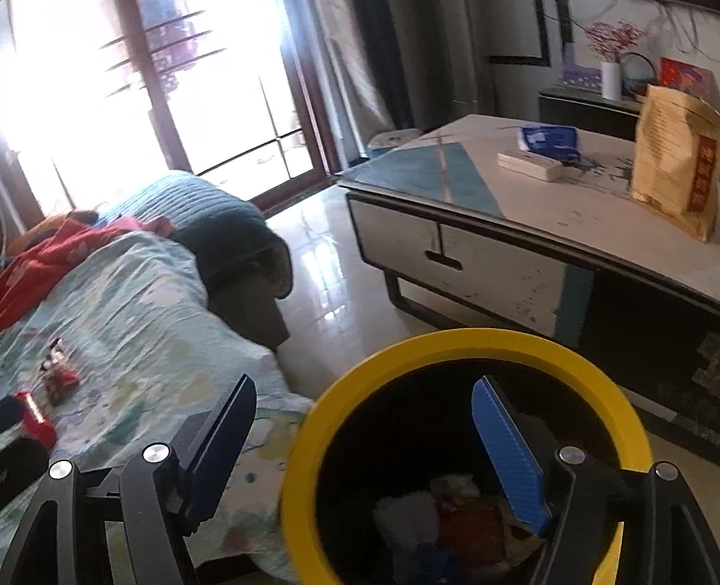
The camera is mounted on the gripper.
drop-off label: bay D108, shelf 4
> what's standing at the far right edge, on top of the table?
It's a brown paper bag with a red label.
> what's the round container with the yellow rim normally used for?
holding trash
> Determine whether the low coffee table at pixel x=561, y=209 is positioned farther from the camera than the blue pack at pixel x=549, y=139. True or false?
False
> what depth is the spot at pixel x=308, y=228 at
1.742 m
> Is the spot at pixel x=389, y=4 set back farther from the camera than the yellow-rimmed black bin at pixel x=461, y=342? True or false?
True
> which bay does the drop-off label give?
bay D108
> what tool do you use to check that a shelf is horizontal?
a spirit level
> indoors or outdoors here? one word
Indoors
